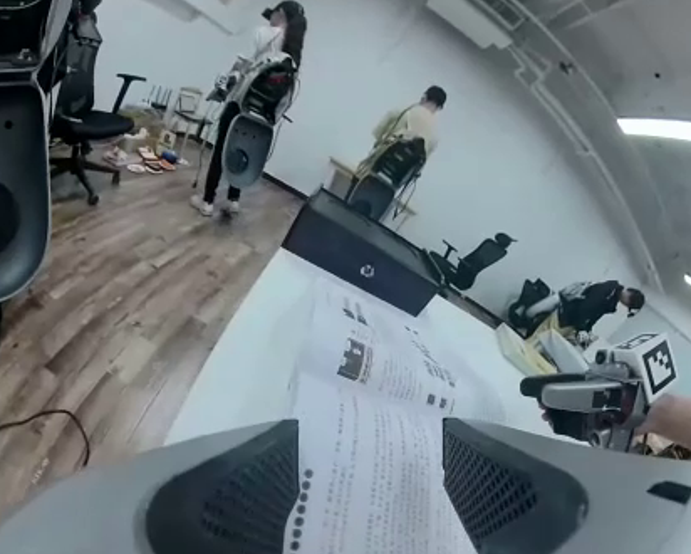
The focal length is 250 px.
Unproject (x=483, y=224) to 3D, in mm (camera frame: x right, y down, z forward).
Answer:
(1933, -779, 3265)

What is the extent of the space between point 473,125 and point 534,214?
1557mm

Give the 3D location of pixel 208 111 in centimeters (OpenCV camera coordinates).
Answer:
(-178.9, -214.3, 285.4)

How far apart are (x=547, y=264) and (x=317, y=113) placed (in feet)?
13.198

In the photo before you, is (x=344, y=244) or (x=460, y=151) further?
(x=460, y=151)

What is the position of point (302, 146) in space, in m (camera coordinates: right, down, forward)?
(-0.551, -1.625, 3.037)

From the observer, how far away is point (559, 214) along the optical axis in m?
3.042

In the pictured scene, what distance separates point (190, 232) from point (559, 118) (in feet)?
12.821

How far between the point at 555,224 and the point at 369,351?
4377 mm

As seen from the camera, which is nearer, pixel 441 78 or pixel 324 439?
pixel 324 439

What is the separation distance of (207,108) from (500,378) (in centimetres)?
399.5

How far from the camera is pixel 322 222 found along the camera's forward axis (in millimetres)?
338

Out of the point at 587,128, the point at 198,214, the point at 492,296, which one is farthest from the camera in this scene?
the point at 492,296

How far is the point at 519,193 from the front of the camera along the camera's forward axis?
3.032m

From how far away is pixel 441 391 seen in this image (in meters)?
0.232

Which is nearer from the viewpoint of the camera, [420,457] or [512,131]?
[420,457]

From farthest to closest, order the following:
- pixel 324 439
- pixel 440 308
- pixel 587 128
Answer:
pixel 587 128, pixel 440 308, pixel 324 439

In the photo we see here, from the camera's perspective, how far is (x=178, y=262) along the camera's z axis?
128.1 cm

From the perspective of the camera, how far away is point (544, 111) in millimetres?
2516

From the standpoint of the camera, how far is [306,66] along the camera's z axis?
102.95 inches

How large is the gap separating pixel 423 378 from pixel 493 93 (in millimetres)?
3798

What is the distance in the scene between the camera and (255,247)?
5.930 feet

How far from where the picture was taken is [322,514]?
107 mm
